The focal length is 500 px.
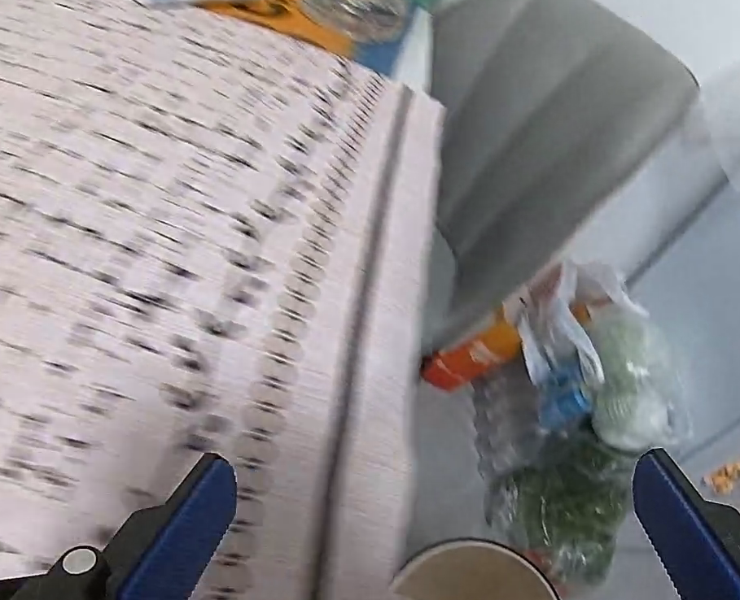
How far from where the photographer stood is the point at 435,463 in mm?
1074

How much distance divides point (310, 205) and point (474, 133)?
60.9cm

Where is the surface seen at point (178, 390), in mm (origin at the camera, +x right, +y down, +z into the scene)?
(-70, 32, 171)

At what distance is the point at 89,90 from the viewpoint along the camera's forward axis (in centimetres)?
26.0

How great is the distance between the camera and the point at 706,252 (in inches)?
35.82

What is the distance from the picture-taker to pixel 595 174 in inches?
21.43

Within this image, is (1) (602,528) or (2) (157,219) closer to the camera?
(2) (157,219)

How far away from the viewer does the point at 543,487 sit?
91.1 centimetres

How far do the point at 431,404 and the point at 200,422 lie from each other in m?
1.046

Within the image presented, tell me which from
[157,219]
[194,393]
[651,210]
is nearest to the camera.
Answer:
[194,393]

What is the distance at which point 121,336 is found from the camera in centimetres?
17.5

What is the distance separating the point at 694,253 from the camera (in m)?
0.942

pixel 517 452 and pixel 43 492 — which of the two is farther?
pixel 517 452

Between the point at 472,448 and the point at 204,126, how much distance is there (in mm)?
1030

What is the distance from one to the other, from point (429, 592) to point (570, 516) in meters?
0.374

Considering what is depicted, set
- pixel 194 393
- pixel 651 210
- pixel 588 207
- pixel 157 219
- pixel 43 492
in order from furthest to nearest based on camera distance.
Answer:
pixel 651 210, pixel 588 207, pixel 157 219, pixel 194 393, pixel 43 492

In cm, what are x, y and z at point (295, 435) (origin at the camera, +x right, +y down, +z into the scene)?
(-2.8, 4.9, 17.9)

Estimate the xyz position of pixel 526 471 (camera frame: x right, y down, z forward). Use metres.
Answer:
(0.324, 0.362, 0.975)

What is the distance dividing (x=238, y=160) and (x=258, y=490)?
0.184m

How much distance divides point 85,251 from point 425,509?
946 mm

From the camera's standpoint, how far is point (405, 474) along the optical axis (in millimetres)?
192

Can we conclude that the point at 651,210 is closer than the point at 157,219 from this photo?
No

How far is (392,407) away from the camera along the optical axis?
209 mm
